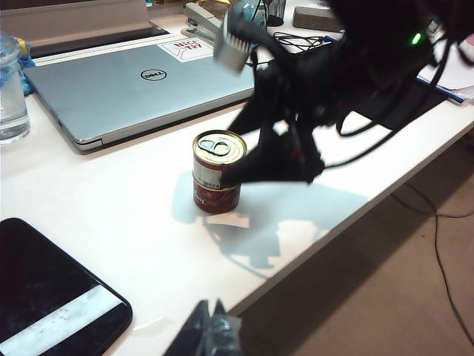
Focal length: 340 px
What distance along the pointing axis separates the jaws from the black phone @ (44, 297)? (in m) Number only.
=> 0.124
how much to nudge the hand left or right for the black phone @ (44, 297)
(in m)
=> 0.150 left
